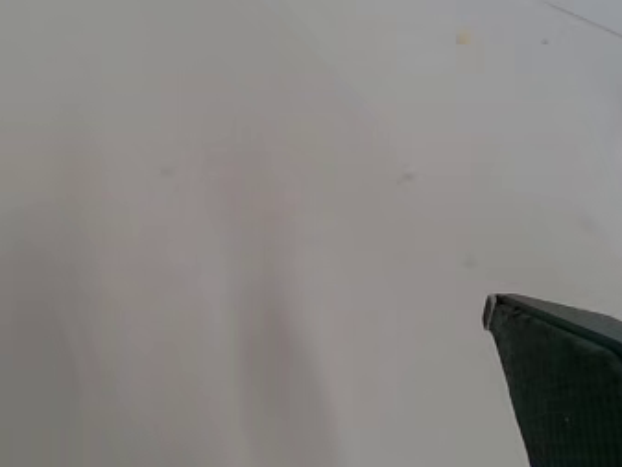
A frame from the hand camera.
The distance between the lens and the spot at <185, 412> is 16.9 centimeters.
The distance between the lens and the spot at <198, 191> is 21.5 centimeters.
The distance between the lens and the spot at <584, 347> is 8.2 centimeters.
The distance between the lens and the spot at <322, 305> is 20.0 centimeters.
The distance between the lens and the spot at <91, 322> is 17.5 centimeters.
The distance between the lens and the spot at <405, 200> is 23.5 centimeters.
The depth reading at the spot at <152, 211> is 20.5 centimeters.
